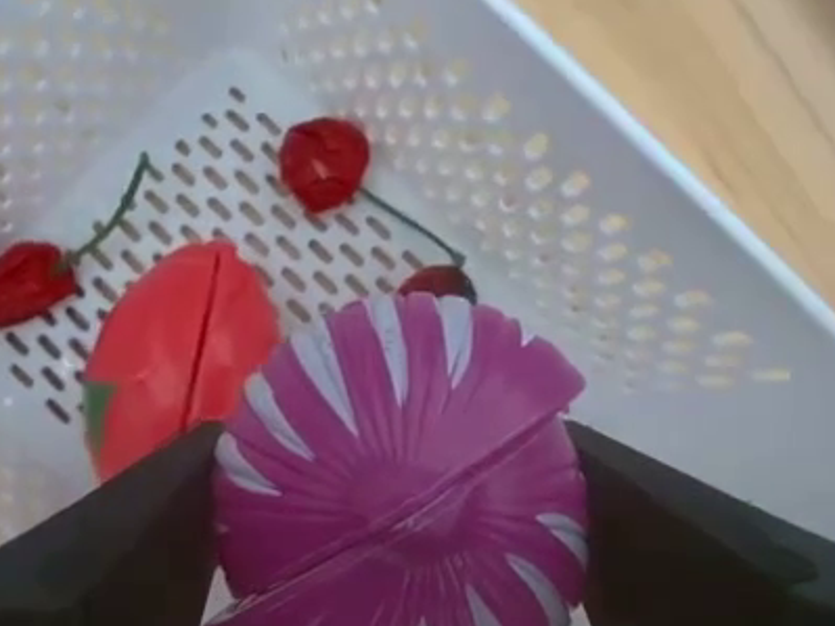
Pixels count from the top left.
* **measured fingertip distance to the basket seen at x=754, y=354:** 8.7 cm
